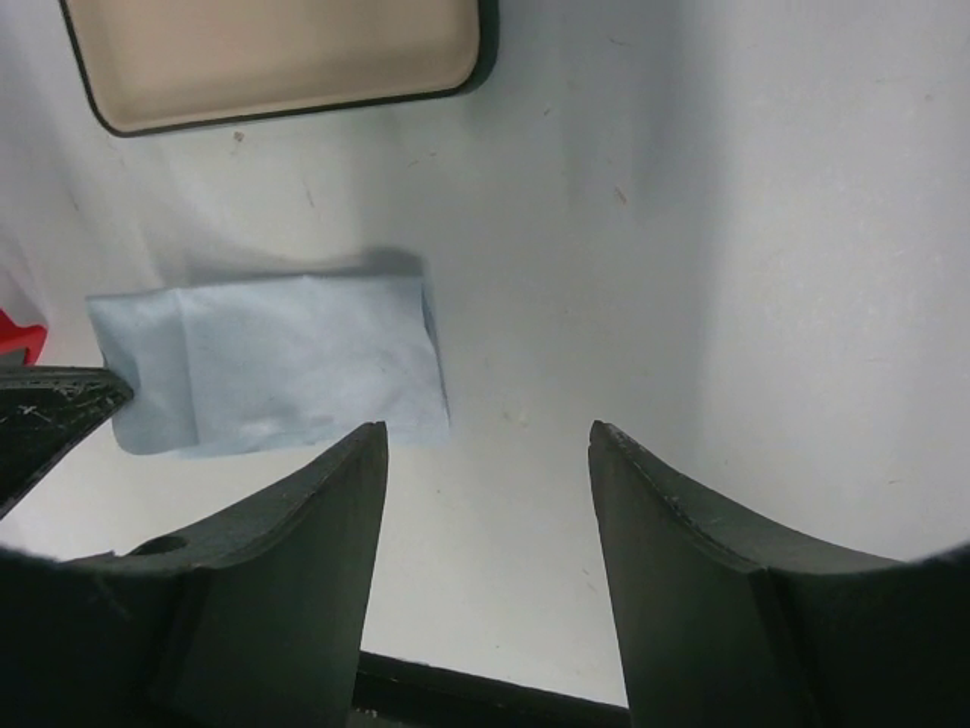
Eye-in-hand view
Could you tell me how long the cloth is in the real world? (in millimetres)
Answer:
Estimated 121 millimetres.
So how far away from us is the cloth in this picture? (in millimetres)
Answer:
Around 249 millimetres.
